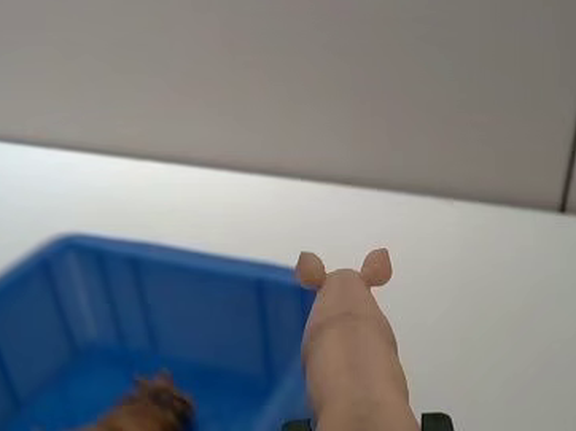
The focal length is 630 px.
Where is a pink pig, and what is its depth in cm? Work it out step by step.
Position in the image: (355, 374)
Edge pixels: (312, 410), (408, 399)
Size in the image = √((408 - 312)² + (410 - 399)²) = 97 px
True size ≈ 2.6 cm
Distance = focal length × true size / size in the image = 630 × 2.6 / 97 = 16.9 cm
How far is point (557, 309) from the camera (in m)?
0.414
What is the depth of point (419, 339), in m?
0.390
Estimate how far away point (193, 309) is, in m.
0.343
